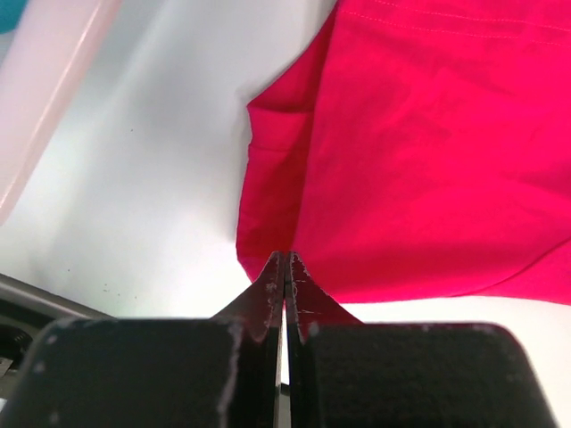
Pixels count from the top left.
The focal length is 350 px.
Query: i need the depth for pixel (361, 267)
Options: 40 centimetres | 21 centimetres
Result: 21 centimetres
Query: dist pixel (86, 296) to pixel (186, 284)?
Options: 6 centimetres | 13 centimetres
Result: 6 centimetres
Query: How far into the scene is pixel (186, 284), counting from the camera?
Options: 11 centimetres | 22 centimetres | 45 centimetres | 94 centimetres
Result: 22 centimetres
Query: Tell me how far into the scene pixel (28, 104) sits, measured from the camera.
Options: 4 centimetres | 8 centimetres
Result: 8 centimetres
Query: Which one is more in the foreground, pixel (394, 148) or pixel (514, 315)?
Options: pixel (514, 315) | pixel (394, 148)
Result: pixel (394, 148)
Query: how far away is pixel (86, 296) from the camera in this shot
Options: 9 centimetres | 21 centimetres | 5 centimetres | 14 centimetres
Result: 21 centimetres
